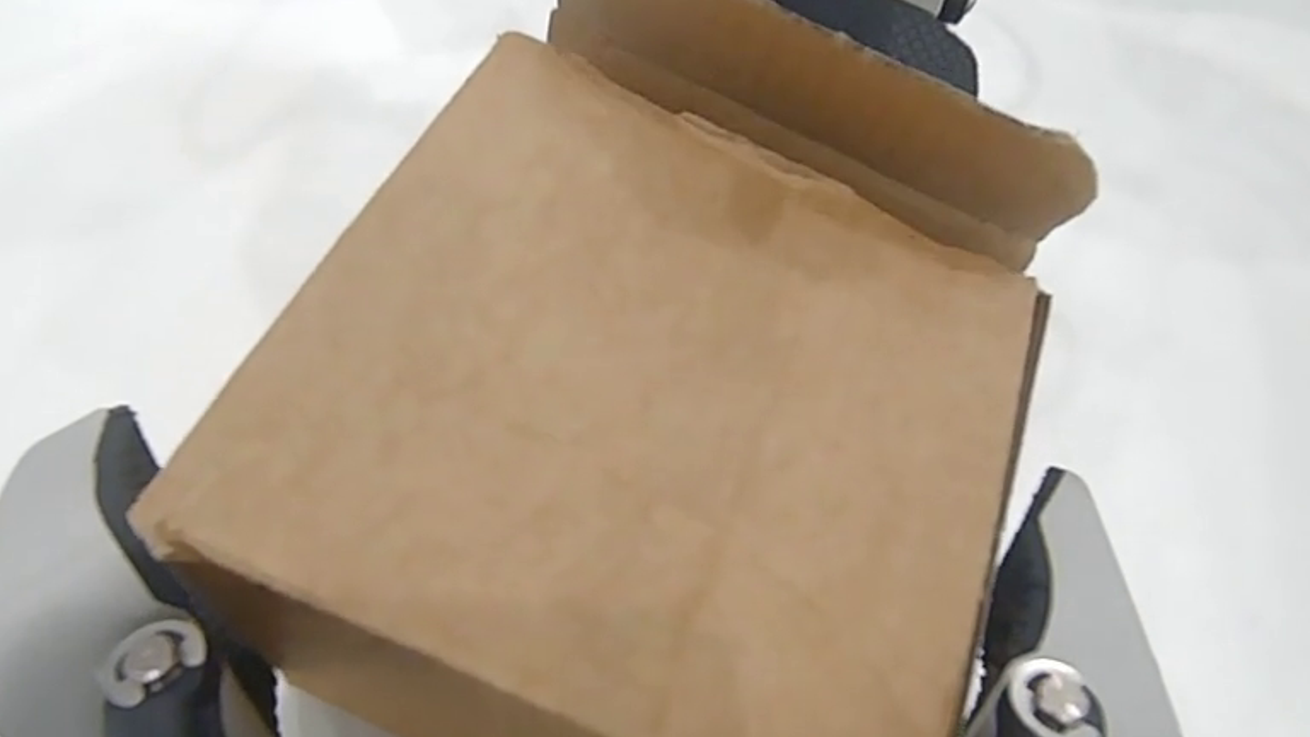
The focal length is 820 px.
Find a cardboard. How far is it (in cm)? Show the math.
Pixel: (611, 473)
Edges: (335, 247), (990, 561)
Size in pixels = √((990 - 335)² + (561 - 247)²) = 726 px
Physical size ≈ 8.2 cm
Depth = focal length · physical size / size in pixels = 820 · 8.2 / 726 = 9.3 cm
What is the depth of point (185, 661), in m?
0.077
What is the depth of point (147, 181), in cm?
18.6
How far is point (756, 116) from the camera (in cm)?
11.1
